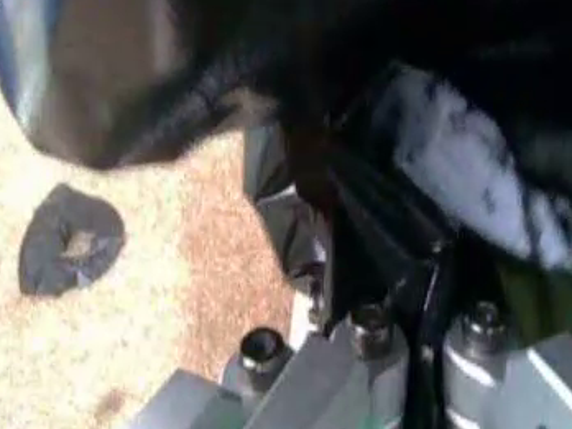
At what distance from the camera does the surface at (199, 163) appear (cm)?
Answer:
Roughly 40.4 cm.
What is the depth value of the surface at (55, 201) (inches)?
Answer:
Roughly 14.9 in.
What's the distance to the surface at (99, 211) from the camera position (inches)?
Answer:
Roughly 14.9 in.
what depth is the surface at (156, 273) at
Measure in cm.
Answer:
Roughly 36.4 cm.
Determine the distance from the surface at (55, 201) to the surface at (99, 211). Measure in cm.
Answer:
Roughly 2.9 cm.
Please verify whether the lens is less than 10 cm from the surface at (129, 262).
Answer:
No.
